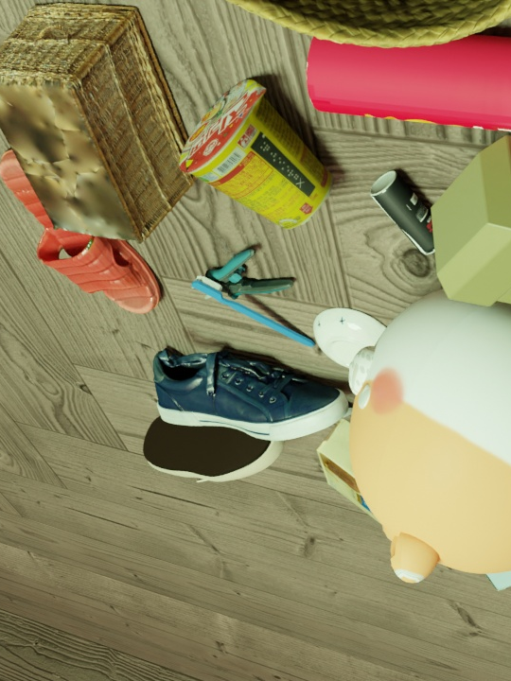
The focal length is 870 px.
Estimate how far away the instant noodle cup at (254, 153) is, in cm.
77.9
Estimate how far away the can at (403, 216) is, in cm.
79.7
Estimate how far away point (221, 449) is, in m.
1.202
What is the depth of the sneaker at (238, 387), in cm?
110.2
